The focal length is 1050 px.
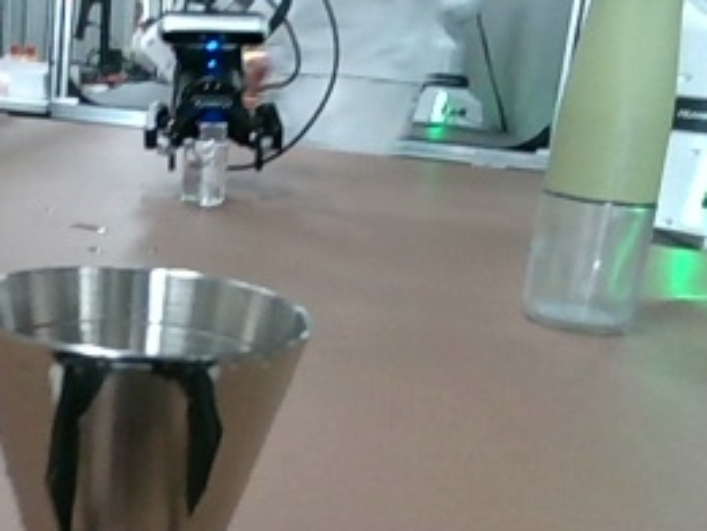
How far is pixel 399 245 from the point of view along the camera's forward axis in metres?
0.944

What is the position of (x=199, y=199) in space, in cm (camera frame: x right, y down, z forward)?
(-15.8, -6.7, 106.4)

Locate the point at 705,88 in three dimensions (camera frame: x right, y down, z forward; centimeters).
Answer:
(36.2, -18.3, 117.7)

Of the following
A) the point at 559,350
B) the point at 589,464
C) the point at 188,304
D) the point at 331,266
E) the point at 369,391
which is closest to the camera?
the point at 188,304

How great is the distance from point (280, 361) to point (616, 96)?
57.4cm

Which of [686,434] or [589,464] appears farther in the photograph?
[686,434]

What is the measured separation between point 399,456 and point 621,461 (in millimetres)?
98

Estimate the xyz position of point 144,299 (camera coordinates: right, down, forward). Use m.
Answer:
(-0.032, 0.005, 0.158)

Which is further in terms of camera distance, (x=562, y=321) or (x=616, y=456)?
(x=562, y=321)

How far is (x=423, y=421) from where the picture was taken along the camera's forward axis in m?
0.472

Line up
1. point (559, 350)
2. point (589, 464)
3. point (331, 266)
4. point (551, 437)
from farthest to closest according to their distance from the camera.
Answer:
point (331, 266)
point (559, 350)
point (551, 437)
point (589, 464)

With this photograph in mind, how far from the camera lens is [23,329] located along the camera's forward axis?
5.61 inches

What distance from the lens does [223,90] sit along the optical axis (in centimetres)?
105.9

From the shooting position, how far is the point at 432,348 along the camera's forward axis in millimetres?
599

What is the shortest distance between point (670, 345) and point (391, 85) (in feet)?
4.146

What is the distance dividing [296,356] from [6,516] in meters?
0.217

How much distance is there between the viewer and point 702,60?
117.8cm

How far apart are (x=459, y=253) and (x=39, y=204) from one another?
0.378 m

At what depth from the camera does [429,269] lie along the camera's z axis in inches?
33.01

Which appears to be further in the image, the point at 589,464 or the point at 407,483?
the point at 589,464

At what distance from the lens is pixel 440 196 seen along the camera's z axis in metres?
1.387

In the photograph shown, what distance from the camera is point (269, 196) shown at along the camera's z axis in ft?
3.899

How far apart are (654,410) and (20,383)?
1.515 feet
